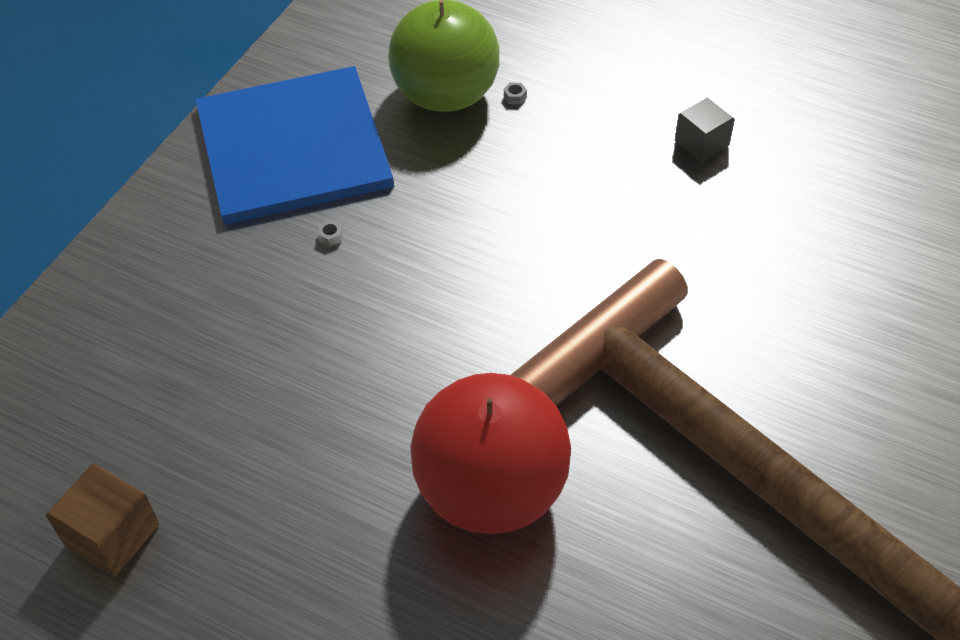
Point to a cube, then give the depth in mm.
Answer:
[103,519], 569 mm

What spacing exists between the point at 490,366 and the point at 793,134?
0.250 metres

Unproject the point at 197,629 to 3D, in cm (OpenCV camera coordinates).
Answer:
(-12.9, 14.2, 57.1)

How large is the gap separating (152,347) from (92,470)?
0.100 metres

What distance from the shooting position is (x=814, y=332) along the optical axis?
666 millimetres

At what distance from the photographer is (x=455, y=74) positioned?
72.9cm

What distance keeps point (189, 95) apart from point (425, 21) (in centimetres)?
121.1

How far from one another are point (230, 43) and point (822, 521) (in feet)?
5.093

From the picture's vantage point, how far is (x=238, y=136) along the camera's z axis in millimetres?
752

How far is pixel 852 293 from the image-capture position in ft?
2.236

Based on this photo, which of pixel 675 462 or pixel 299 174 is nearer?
pixel 675 462

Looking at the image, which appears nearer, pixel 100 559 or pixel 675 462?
pixel 100 559

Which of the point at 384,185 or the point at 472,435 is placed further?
the point at 384,185

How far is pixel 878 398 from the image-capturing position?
2.100ft

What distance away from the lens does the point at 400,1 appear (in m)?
0.838

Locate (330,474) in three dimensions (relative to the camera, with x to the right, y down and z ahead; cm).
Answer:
(-7.4, 7.7, 61.9)

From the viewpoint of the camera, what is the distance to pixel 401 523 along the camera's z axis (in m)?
0.602

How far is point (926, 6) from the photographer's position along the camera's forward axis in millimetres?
825

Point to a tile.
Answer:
(292, 145)
